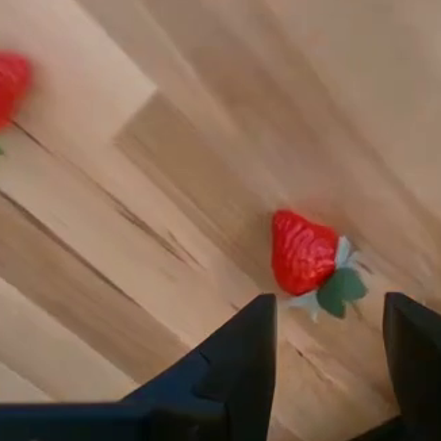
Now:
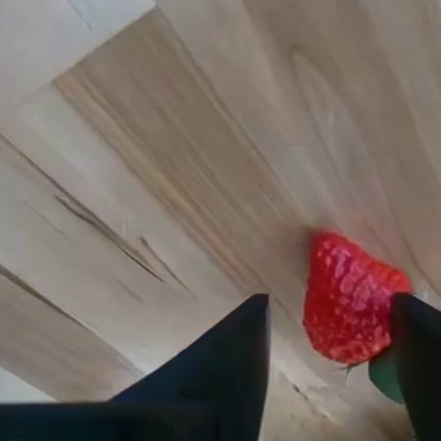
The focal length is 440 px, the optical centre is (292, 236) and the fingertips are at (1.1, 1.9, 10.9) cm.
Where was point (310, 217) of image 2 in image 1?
[273, 205]
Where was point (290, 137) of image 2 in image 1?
[247, 154]
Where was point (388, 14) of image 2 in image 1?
[283, 73]
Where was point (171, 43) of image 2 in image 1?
[170, 109]
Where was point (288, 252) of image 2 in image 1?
[260, 229]
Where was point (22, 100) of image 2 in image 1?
[97, 153]
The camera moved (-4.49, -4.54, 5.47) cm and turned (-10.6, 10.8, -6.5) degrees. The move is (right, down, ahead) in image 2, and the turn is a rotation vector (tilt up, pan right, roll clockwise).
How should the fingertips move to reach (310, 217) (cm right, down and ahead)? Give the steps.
Same point in image 1: (273, 205)
Lens distortion: small
With the camera's turn undone = (273, 205) rotated by (10.6, -10.8, 6.5) degrees = (195, 112)
Disparity in x = 195 − 310 = -115 px
Pixels from centre = 195 − 292 = -97 px
Depth = (focal length × move right − pixels from centre × move ahead) / disparity = (440 × (-4.49) − (-97) × 5.47) / (-115) = (-1975.6 − (-530.59)) / (-115) = -1445.01 / (-115) = 12.6 cm
Right of the camera = (x − centre x) × depth / focal length = (310 − 292) × 12.6 / 440 = 0.5 cm
Down from the camera = (y − centre y) × depth / focal length = (217 − 236) × 12.6 / 440 = -0.5 cm
From the fingertips = (right, down, depth) − fingertips = (0.5, -0.5, 12.6) − (1.1, 1.9, 10.9) = (-0.6, -2.4, 1.7) cm
Between the fingers? no
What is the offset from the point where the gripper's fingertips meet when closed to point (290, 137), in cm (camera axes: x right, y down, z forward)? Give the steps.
Same point in image 1: (247, 154)
Lens distortion: small
With the camera's turn undone = (247, 154) rotated by (10.6, -10.8, 6.5) degrees = (171, 51)
Disparity in x = 171 − 290 = -119 px
Pixels from centre = 171 − 292 = -121 px
Depth = (focal length × move right − pixels from centre × move ahead) / disparity = (440 × (-4.49) − (-121) × 5.47) / (-119) = (-1975.6 − (-661.87)) / (-119) = -1313.73 / (-119) = 11.0 cm
Right of the camera = (x − centre x) × depth / focal length = (290 − 292) × 11.0 / 440 = -0.1 cm
Down from the camera = (y − centre y) × depth / focal length = (137 − 236) × 11.0 / 440 = -2.5 cm
From the fingertips = (right, down, depth) − fingertips = (-0.1, -2.5, 11.0) − (1.1, 1.9, 10.9) = (-1.2, -4.4, 0.1) cm
Between the fingers? no
